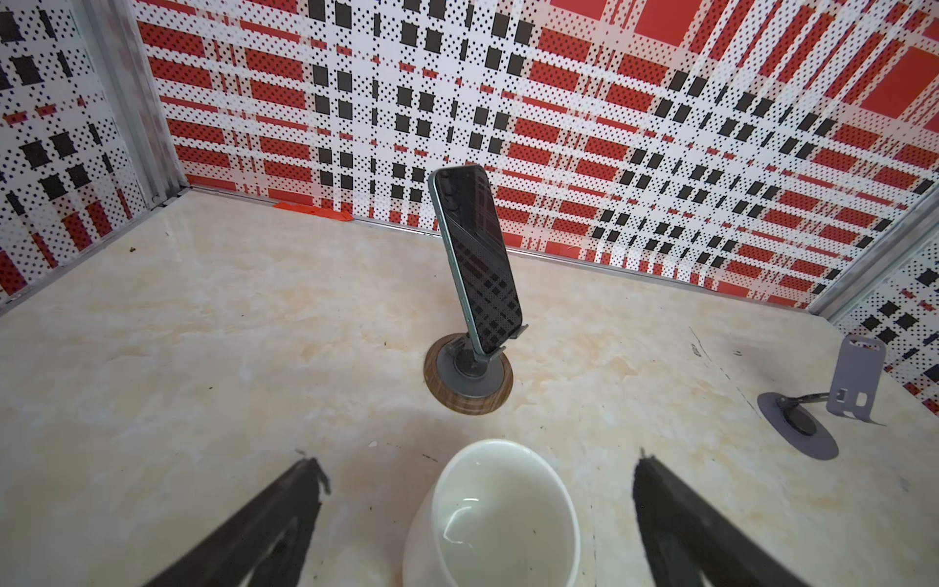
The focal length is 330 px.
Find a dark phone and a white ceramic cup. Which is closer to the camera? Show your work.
Dark phone: pixel (461, 184), depth ≈ 26.8 cm
White ceramic cup: pixel (480, 543), depth ≈ 23.2 cm
Comparison: 23.2 < 26.8
Answer: white ceramic cup
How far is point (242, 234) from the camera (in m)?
0.425
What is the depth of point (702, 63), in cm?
44.2
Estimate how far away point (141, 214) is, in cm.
47.5
